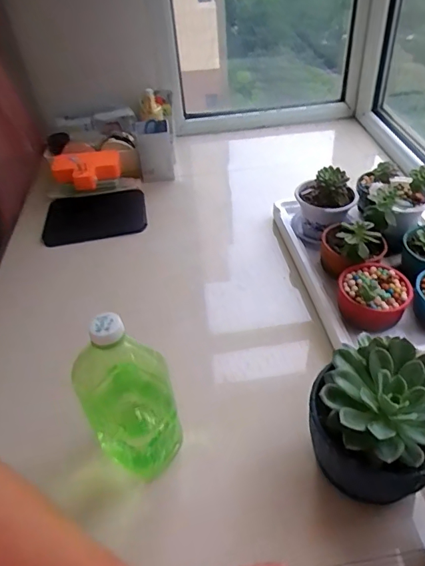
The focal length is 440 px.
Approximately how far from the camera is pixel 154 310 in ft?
2.377

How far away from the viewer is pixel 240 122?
1.173 meters

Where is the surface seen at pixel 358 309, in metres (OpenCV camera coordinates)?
(0.196, 0.035, 0.592)

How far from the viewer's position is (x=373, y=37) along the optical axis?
1.006 meters

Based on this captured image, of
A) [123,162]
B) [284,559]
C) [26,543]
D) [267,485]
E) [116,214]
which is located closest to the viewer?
[26,543]

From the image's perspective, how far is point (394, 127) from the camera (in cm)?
116.2

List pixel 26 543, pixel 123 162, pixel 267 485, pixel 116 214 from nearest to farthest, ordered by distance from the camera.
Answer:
1. pixel 26 543
2. pixel 267 485
3. pixel 116 214
4. pixel 123 162

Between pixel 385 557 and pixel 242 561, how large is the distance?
0.143 metres

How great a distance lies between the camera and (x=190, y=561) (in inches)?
17.73

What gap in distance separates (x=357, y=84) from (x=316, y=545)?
105.3cm

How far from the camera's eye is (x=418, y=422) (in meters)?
0.400

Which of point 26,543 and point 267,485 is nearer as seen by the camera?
point 26,543

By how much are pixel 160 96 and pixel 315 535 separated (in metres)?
0.970

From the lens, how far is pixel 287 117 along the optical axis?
3.951 ft

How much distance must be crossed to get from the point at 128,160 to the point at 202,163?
0.176m

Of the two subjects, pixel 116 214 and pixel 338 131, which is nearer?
pixel 116 214

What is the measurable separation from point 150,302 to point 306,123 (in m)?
0.766

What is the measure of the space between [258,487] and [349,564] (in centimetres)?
11.3

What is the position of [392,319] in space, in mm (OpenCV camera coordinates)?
(244, 50, 596)

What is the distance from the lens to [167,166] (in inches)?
39.34

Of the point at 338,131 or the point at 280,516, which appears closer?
the point at 280,516

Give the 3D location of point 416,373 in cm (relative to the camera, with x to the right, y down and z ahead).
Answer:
(19.7, 8.7, 42.6)

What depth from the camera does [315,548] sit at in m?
0.456
